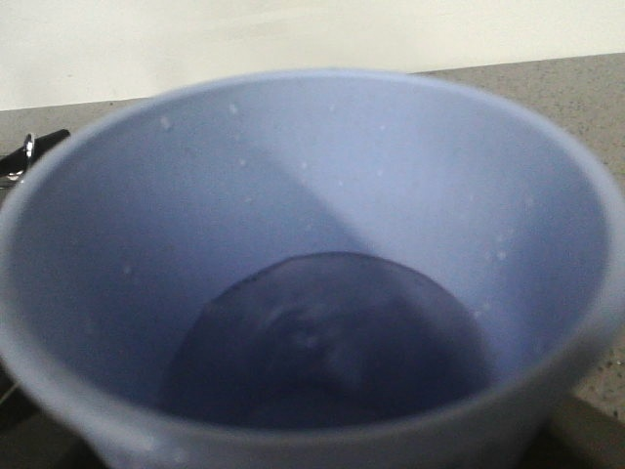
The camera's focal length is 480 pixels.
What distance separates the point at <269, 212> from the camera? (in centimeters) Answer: About 13.6 cm from the camera.
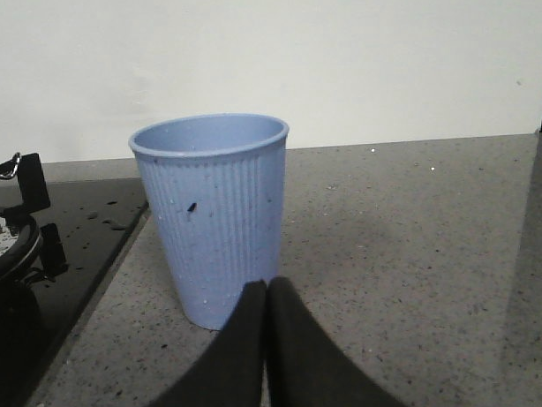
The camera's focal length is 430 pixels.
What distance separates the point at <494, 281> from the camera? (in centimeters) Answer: About 27.3 cm from the camera.
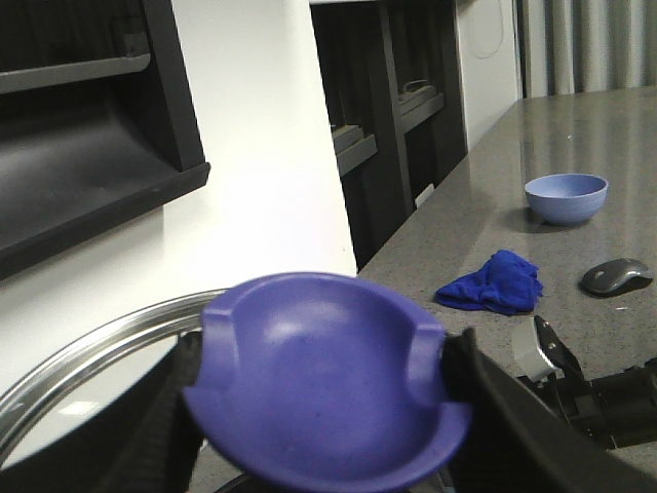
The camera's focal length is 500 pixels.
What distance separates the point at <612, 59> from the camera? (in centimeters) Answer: About 226.0 cm from the camera.
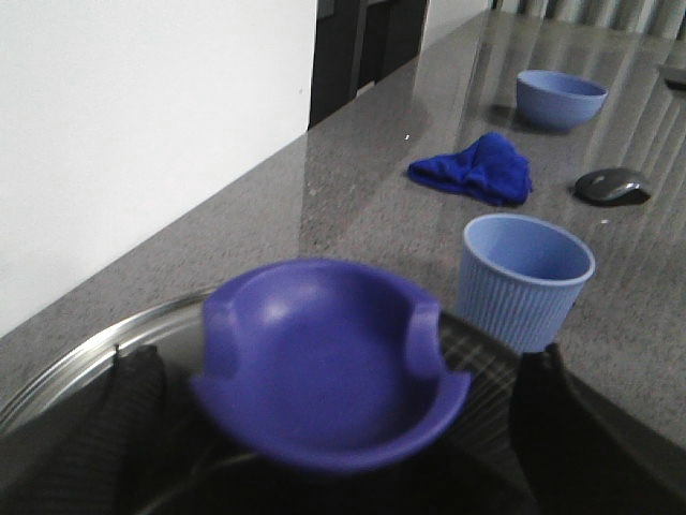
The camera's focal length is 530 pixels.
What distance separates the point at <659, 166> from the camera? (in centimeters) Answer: About 81.0 cm from the camera.
